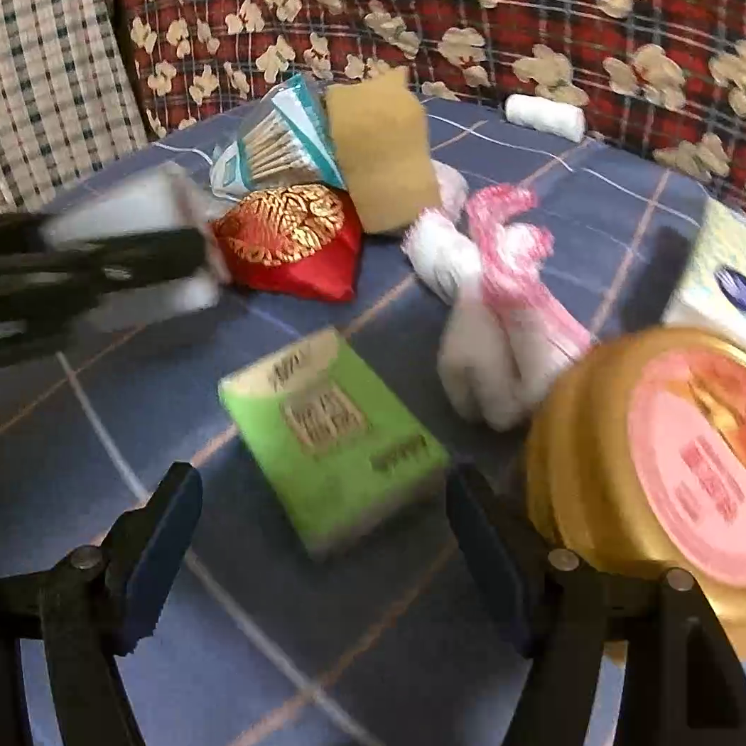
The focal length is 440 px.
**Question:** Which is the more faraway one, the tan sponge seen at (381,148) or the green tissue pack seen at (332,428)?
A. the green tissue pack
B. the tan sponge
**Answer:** B.

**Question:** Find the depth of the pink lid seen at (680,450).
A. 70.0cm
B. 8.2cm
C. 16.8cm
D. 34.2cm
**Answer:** B.

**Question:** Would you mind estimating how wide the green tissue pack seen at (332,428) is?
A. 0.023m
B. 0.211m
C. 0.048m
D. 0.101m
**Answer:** C.

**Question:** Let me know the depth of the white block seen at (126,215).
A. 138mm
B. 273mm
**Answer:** A.

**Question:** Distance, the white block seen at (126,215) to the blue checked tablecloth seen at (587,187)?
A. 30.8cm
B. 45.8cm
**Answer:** A.

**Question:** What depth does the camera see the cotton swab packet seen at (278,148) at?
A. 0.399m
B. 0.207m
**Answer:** B.

